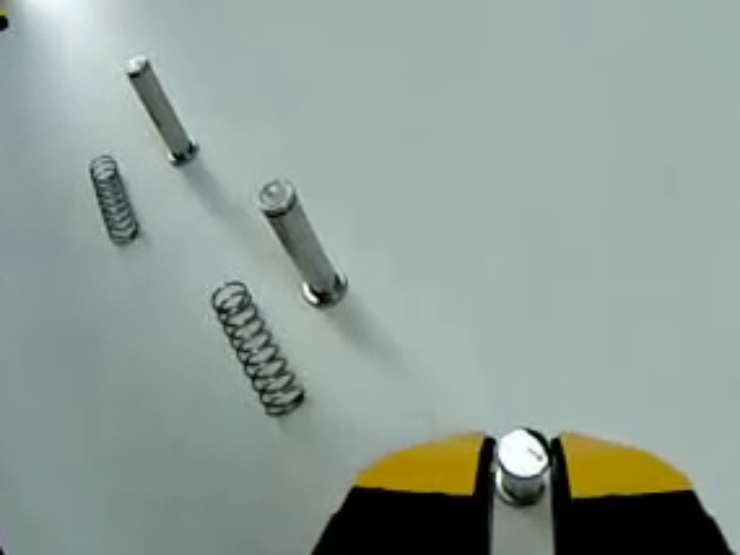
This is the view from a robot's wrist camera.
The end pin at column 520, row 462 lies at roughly 11.3 centimeters from the camera.
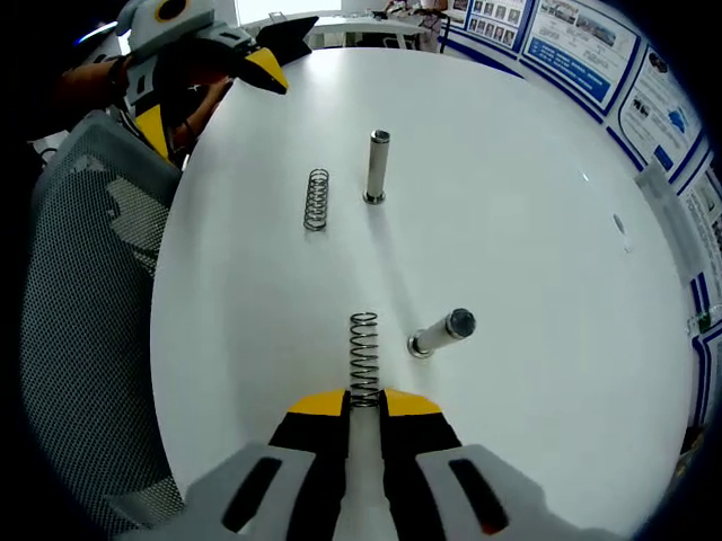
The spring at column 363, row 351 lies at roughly 12.9 centimeters from the camera.
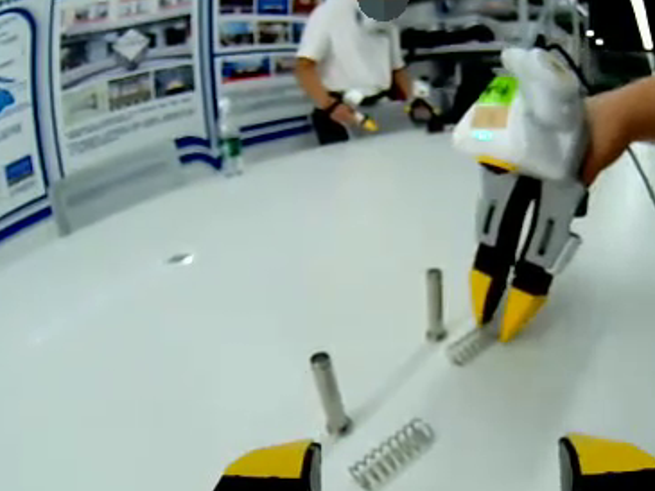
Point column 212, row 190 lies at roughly 94.4 centimeters from the camera.
